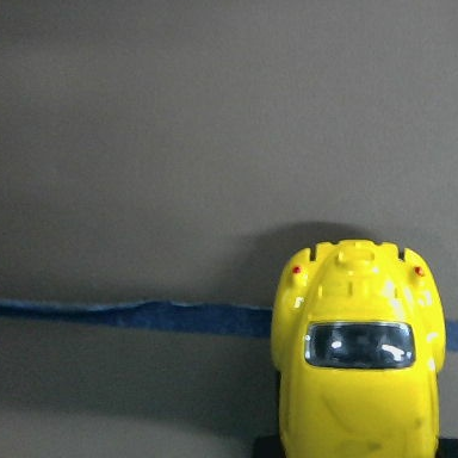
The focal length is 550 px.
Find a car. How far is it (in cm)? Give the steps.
Location: (359, 323)
Opposite edges: (271, 346), (445, 353)
Size in pixels = √((445 - 271)² + (353 - 346)²) = 174 px
Real size ≈ 4.6 cm
Distance from the camera = focal length × real size / size in pixels = 550 × 4.6 / 174 = 14.5 cm
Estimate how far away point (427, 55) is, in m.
0.18
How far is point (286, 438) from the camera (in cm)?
13.8
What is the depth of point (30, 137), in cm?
18.0
